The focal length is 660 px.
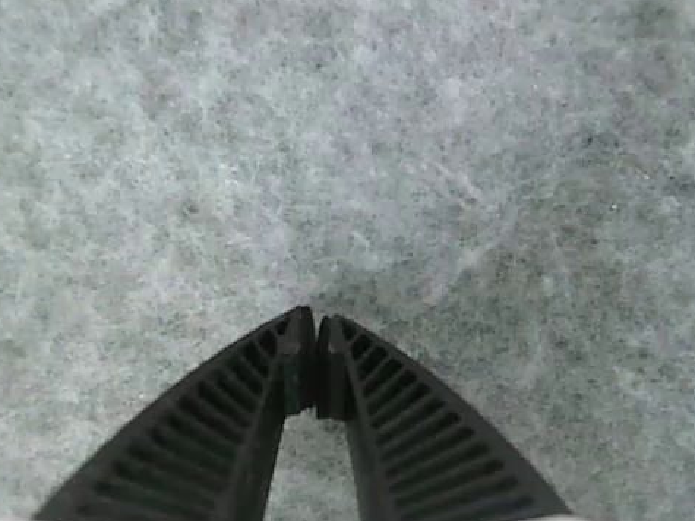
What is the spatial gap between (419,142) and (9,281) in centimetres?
10.4

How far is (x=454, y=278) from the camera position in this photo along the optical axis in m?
0.162

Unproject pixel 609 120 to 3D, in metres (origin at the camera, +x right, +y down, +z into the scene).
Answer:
(0.064, -0.034, 0.162)

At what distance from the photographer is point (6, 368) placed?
0.523 ft

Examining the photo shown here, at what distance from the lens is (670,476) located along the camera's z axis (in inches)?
6.38

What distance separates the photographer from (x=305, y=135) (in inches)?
6.36

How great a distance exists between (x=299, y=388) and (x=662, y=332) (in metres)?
0.093

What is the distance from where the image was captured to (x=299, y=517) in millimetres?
167

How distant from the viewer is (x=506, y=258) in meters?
0.162

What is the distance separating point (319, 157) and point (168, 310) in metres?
0.052

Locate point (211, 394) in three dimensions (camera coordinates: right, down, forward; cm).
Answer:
(-2.2, 2.1, 10.8)

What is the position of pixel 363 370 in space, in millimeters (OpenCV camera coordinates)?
(3, 19, 119)

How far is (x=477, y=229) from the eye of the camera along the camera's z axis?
162 millimetres

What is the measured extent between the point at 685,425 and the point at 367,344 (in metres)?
0.088

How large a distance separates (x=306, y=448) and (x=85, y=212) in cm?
7.8

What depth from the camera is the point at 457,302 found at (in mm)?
162

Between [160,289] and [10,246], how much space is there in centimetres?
3.7

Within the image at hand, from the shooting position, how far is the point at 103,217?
0.527ft
